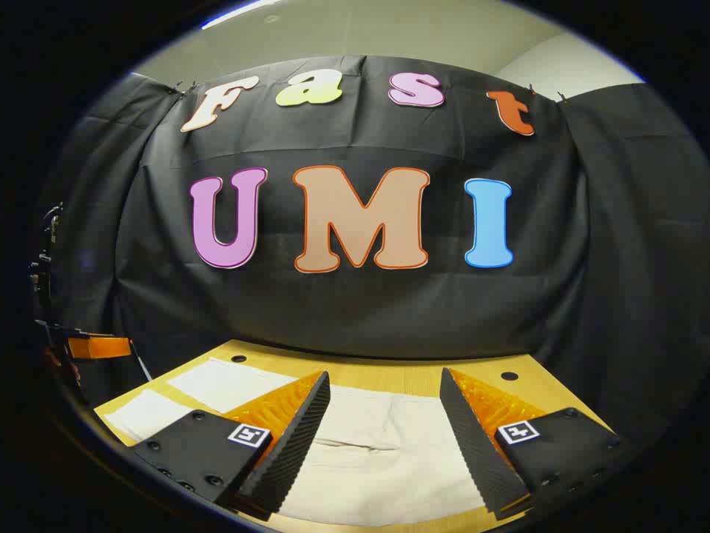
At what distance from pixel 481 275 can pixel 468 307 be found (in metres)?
0.11

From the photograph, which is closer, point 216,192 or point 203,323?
point 216,192

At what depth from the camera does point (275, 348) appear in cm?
76.7

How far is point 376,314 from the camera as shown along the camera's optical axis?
0.66 meters

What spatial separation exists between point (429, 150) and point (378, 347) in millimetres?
686

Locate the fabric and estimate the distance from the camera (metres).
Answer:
(382,451), 0.308 metres

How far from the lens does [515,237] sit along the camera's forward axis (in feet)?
1.98

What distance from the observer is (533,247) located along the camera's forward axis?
59.3 centimetres

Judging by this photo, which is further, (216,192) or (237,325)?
(237,325)

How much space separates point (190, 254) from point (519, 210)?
1.04 meters

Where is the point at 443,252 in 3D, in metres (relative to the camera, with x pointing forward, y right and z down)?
(0.623, 0.241, -0.046)

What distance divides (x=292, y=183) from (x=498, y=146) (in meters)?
0.67

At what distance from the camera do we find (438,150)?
605mm

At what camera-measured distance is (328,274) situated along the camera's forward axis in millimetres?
639

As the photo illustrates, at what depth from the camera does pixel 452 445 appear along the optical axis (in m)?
0.30

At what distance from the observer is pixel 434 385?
53.2 centimetres

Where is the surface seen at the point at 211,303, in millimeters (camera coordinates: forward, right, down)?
(686, -480, 131)
